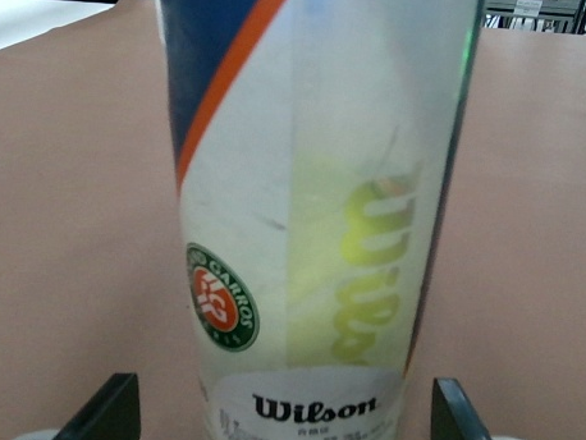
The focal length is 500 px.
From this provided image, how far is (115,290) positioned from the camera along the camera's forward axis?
302 mm

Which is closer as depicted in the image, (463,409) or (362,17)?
(362,17)

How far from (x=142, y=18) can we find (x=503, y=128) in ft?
2.420

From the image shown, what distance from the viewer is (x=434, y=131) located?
0.330 ft

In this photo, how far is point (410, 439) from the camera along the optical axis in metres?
0.221

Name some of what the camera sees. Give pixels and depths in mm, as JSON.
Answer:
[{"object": "can", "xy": [314, 200], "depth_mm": 100}]

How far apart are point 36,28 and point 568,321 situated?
0.956m

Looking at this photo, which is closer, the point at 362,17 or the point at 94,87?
the point at 362,17

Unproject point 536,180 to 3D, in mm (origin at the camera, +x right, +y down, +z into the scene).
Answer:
(222, -35, 439)

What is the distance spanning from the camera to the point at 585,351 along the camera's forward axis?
26.6 cm

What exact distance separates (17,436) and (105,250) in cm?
13.9

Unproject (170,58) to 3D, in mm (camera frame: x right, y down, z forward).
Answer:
(-24, -32, 100)

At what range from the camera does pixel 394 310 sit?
0.404 ft

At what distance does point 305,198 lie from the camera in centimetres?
9.9

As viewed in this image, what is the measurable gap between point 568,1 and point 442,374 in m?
1.739

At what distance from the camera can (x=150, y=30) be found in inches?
35.01

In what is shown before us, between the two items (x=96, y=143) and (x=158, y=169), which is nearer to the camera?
(x=158, y=169)

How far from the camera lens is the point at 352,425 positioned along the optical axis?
0.142 m
